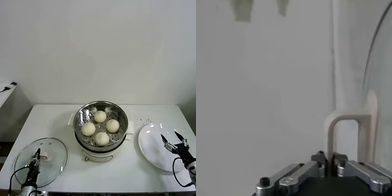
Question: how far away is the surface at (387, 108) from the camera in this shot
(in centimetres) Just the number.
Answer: 25.6

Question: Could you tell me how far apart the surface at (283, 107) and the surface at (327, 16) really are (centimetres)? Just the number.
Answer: 30.0

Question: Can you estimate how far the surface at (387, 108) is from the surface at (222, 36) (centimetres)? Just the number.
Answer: 53.1

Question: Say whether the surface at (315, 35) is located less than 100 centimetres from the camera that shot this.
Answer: yes

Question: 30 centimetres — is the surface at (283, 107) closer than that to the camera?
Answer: no

